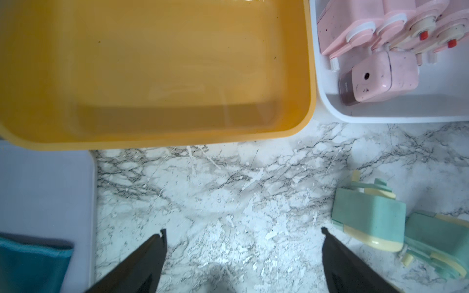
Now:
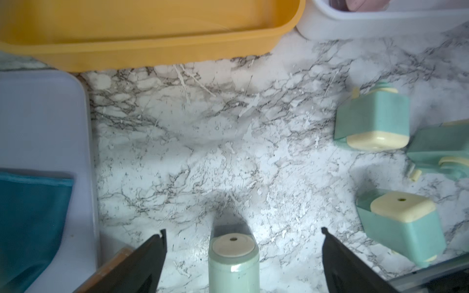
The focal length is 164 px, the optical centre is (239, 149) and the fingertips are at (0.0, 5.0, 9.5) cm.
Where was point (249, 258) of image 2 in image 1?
out of view
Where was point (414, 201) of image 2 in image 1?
out of view
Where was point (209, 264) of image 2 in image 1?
out of view
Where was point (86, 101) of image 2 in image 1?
[94, 172]
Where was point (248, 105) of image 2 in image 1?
[252, 179]
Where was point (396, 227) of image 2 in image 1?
out of view
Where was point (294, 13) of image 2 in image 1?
[302, 119]
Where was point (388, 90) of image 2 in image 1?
[386, 195]
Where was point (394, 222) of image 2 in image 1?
out of view
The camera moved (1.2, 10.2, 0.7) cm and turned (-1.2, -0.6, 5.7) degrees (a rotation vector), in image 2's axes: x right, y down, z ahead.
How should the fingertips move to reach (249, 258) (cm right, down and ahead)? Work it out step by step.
Same point in image 1: out of view, so can't triangulate
Depth by eye: about 15.8 cm
Right of the camera: about 1.0 cm
Down from the camera: about 9.9 cm
From the fingertips = (right, down, depth) - fingertips = (1.0, 9.9, 15.8) - (0.0, 5.0, 9.5) = (1.0, 4.9, 6.3) cm
Between the fingers? no
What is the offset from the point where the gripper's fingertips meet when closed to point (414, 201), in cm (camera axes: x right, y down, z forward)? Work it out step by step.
Same point in image 1: out of view, so can't triangulate
Depth by eye: about 20.9 cm
Right of the camera: about 22.4 cm
Down from the camera: about 6.2 cm
From the fingertips = (right, down, depth) - fingertips = (22.4, 6.2, 20.9) - (0.0, 5.0, 9.5) = (22.4, 1.2, 11.4) cm
Between the fingers? no
